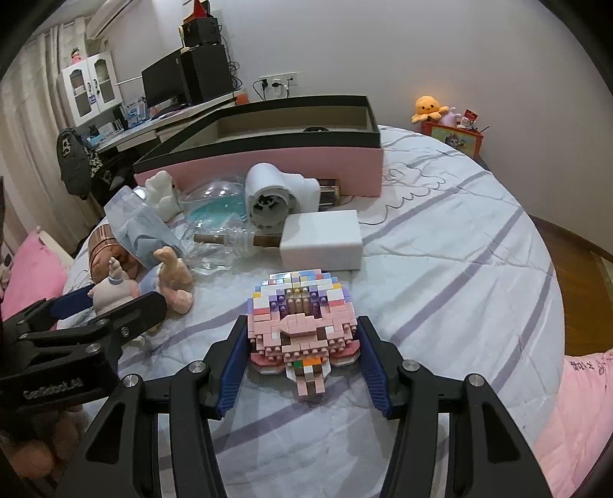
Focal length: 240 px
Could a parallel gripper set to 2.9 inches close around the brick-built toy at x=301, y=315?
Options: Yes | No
Yes

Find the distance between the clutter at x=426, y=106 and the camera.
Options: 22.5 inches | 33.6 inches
33.6 inches

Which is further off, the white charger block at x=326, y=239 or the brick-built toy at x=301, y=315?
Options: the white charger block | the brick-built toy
the white charger block

